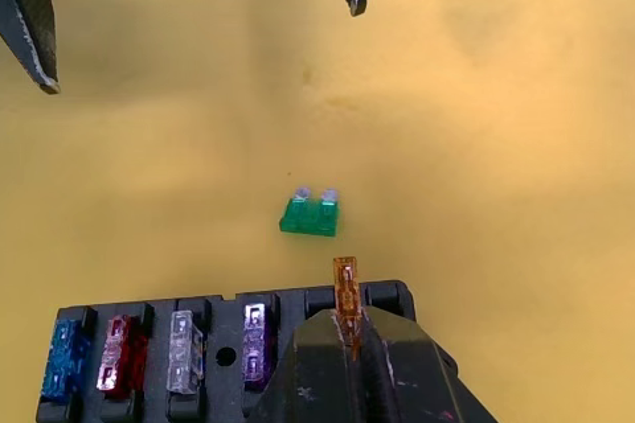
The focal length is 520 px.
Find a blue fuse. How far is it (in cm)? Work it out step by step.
Pixel: (69, 343)
Opposite edges: (57, 401), (75, 320)
Span in pixels = √((75 − 57)² + (401 − 320)²) = 83 px
Real span ≈ 2.1 cm
Distance = focal length × real span ÷ span in pixels = 520 × 2.1 ÷ 83 = 13.2 cm
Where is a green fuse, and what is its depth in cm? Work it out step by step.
Pixel: (307, 217)
Opposite edges: (286, 208), (337, 213)
Span in pixels = √((337 − 286)² + (213 − 208)²) = 51 px
Real span ≈ 1.7 cm
Distance = focal length × real span ÷ span in pixels = 520 × 1.7 ÷ 51 = 17.3 cm
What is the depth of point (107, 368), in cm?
12.4
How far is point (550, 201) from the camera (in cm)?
16.1
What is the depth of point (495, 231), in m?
0.158
